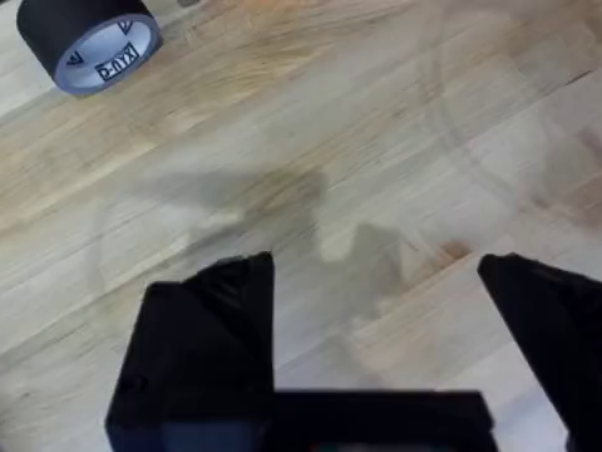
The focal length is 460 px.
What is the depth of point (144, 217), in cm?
41.0
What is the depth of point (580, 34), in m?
0.43
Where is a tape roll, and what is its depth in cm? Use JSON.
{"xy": [74, 42], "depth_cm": 31.8}
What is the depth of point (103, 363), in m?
0.41
